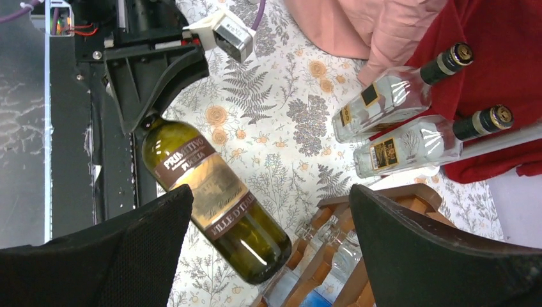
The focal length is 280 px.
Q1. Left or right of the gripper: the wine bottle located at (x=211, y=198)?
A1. It's left for the wine bottle located at (x=211, y=198).

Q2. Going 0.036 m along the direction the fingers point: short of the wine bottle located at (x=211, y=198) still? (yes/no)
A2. Yes

